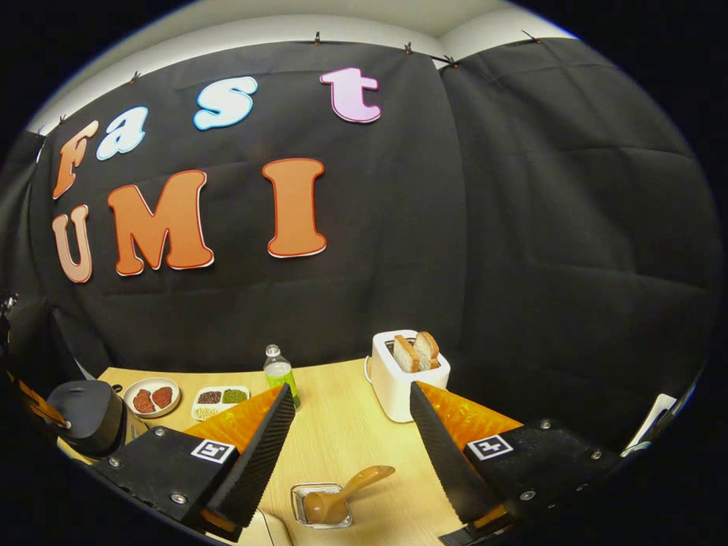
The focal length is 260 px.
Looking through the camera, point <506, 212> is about 0.700 metres away.
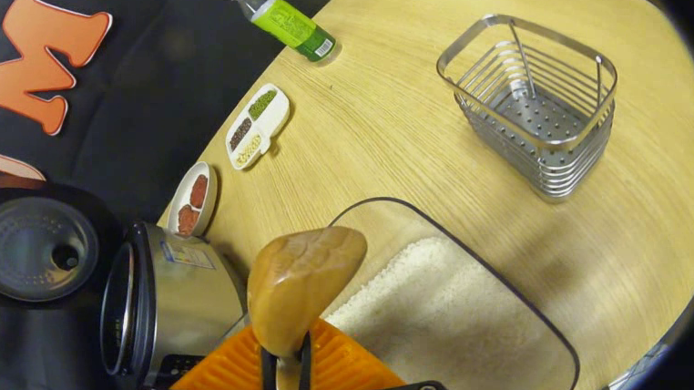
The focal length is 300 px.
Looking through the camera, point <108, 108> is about 0.481 metres away.
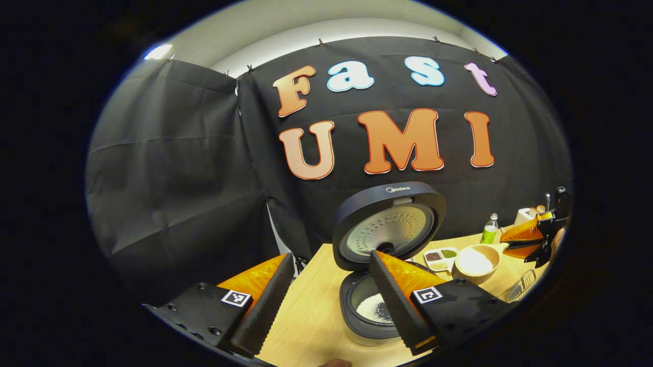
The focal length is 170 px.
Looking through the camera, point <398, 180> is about 0.669 metres away.
